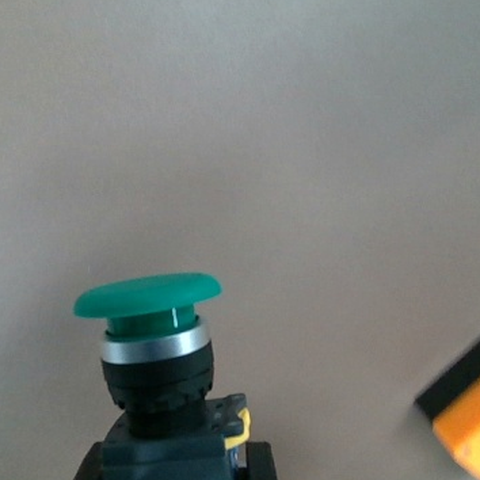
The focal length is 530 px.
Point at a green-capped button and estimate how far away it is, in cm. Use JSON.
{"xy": [152, 305], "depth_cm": 13.3}
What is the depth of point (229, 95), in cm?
31.6
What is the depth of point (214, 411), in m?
0.15
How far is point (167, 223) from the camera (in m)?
0.34
